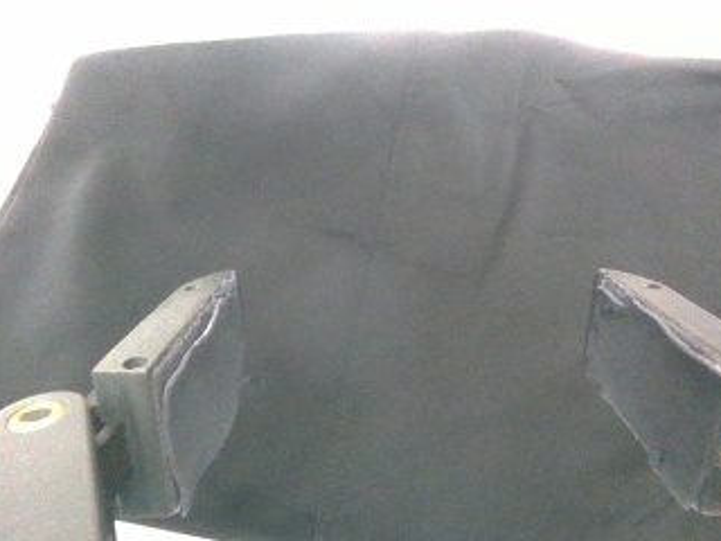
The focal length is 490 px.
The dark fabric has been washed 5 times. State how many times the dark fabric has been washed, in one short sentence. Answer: The dark fabric has been washed 5 times.
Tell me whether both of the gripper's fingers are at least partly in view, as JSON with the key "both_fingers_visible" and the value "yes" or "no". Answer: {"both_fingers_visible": "yes"}
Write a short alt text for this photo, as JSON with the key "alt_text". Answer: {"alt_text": "Two gripper fingers held open over a dark, wrinkled cloth on a white surface"}
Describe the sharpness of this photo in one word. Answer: Blurry
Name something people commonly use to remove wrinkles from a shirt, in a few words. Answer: A clothes iron
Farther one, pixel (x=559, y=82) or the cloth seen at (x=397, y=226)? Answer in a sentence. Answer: Pixel (x=559, y=82) is more distant.
